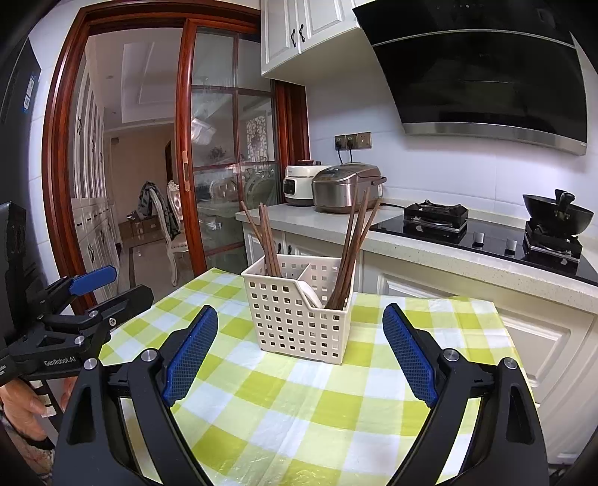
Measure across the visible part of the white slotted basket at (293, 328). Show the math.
Physical size ≈ 16.0 cm
Edges: (291, 355), (299, 255)
Size in pixels = √((299 − 291)² + (355 − 255)²) = 100 px
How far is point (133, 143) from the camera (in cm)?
383.6
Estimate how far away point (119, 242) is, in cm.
373.3
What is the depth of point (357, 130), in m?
1.168
